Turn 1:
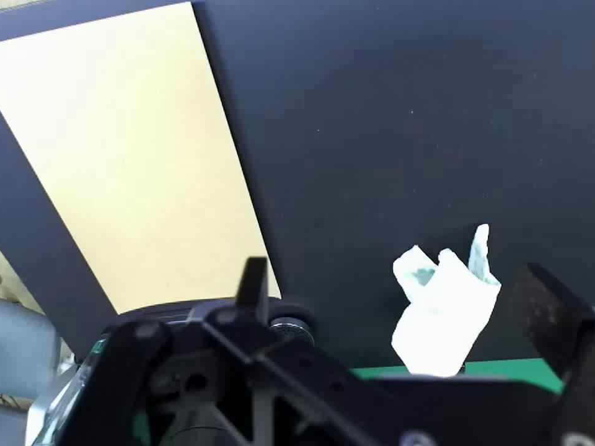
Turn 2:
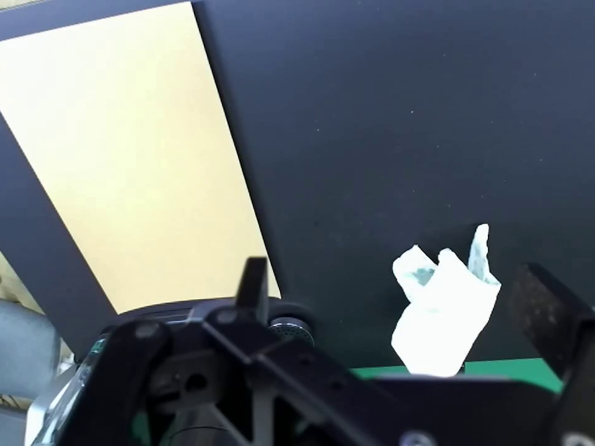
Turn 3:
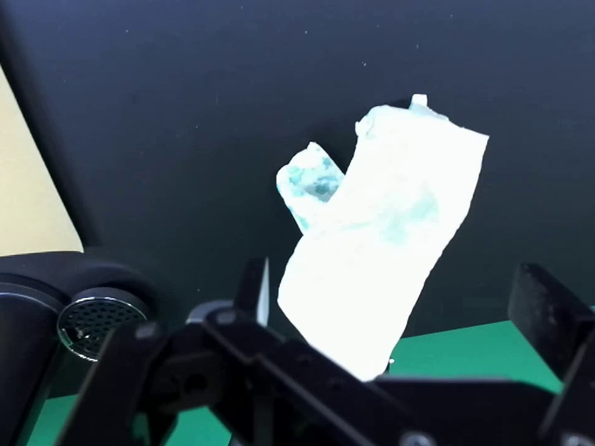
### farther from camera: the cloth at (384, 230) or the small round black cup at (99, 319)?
The small round black cup

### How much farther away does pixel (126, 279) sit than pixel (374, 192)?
0.174 m

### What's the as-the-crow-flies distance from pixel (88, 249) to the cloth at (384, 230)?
0.304 m

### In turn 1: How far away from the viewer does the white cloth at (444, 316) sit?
0.560 m

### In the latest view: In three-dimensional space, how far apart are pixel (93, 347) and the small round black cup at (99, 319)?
0.041 m

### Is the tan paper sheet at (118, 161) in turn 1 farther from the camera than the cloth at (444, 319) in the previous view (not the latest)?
Yep

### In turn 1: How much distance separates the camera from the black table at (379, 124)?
0.580 m

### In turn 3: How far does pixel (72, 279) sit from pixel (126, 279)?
0.052 m

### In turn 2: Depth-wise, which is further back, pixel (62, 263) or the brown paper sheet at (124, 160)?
Pixel (62, 263)

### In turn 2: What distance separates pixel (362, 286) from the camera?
0.738 m

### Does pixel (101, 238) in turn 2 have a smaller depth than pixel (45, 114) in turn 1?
Nope

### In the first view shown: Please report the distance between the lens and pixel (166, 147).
0.625 m

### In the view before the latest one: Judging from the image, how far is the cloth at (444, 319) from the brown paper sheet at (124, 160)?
0.481 m

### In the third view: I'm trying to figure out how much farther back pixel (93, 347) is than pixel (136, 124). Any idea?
0.090 m

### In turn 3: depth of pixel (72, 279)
0.461 m

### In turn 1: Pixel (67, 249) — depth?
0.750 m

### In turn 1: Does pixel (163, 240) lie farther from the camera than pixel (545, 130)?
Yep

